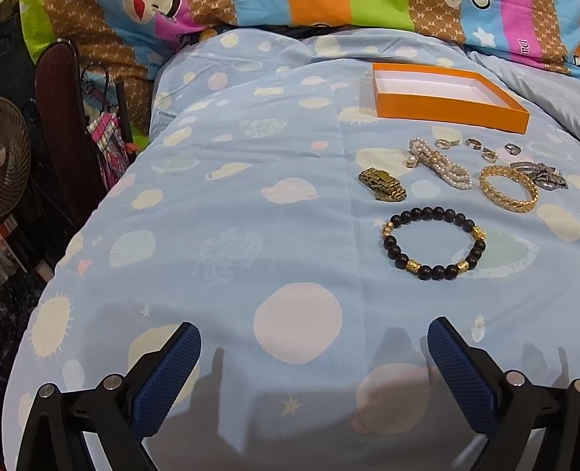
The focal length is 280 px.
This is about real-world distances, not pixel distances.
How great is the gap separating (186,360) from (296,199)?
0.144 meters

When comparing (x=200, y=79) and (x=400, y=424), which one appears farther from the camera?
(x=200, y=79)

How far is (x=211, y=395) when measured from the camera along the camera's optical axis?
4.60 inches

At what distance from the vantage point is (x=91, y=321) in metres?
0.158

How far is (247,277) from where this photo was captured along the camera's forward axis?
0.544 feet

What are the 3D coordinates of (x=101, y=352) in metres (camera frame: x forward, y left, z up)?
(0.140, 0.125, -0.075)

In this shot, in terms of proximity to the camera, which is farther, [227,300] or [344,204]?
[344,204]

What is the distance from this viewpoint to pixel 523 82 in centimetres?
32.8

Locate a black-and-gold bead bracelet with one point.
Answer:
[433, 243]

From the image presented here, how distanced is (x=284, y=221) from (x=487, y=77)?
542 mm

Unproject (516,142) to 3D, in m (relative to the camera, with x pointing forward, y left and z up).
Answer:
(0.232, -0.262, 0.113)

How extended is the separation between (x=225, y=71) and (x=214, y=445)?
0.668m

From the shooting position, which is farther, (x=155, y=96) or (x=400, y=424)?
(x=155, y=96)

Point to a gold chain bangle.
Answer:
[508, 188]

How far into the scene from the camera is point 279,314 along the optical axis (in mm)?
145

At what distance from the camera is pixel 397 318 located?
0.130m

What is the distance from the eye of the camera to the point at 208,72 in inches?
21.91

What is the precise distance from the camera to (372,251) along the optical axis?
16.4 centimetres

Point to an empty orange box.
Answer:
(445, 97)

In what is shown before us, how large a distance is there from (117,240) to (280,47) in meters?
0.550

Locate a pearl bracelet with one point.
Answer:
(440, 163)
